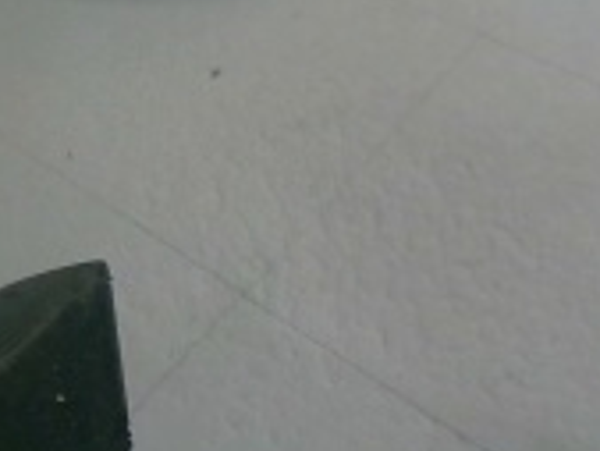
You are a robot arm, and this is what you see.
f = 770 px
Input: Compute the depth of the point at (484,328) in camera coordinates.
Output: Roughly 150 mm from the viewpoint.
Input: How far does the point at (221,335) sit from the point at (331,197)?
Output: Around 40 mm, point to point.
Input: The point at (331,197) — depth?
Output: Looks like 176 mm.
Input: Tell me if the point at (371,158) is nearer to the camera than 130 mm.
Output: No.
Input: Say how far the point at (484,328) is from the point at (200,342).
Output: Just about 57 mm.
